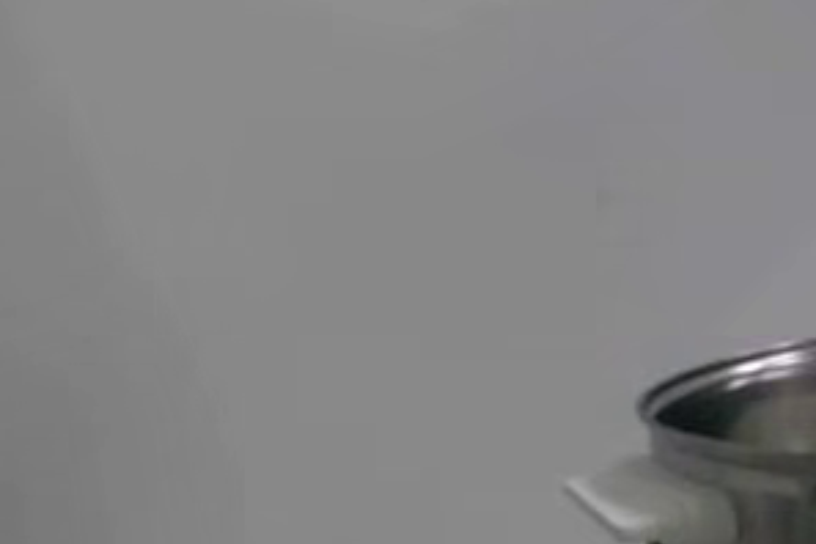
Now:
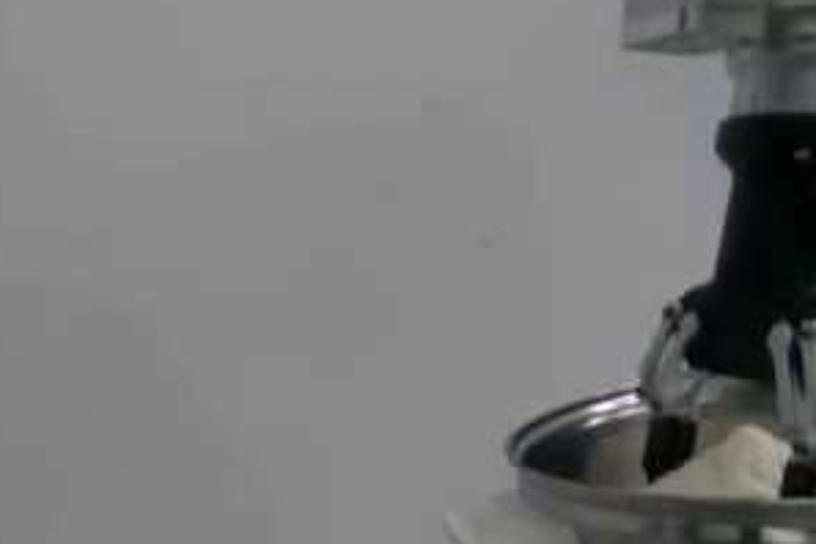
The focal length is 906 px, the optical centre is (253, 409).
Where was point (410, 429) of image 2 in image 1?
[508, 398]
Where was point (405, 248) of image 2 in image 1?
[505, 207]
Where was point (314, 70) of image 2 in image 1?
[412, 18]
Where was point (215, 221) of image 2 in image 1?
[307, 179]
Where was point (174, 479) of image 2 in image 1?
[261, 446]
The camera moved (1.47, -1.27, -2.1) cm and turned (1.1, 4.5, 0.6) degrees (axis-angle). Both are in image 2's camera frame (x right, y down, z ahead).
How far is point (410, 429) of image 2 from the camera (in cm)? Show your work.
In image 1: (508, 398)
Lens distortion: small
With the camera's turn undone = (508, 398) rotated by (-1.1, -4.5, -0.6) degrees = (433, 413)
Disparity in x = 433 - 410 = 23 px
Pixels from centre = 433 - 253 = 180 px
Depth = (focal length × move right - pixels from centre × move ahead) / disparity = (906 × 1.47 - 180 × (-2.1)) / 23 = (1331.82 - (-378)) / 23 = 1709.82 / 23 = 74.3 cm
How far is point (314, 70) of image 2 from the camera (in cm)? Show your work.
In image 1: (412, 18)
Lens distortion: small
With the camera's turn undone = (412, 18) rotated by (-1.1, -4.5, -0.6) degrees = (335, 41)
Disparity in y = 41 - 70 = -29 px
Pixels from centre = 41 - 409 = -368 px
Depth = (focal length × move down - pixels from centre × move ahead) / disparity = (906 × (-1.27) - (-368) × (-2.1)) / (-29) = (-1150.62 - 772.8) / (-29) = -1923.42 / (-29) = 66.3 cm
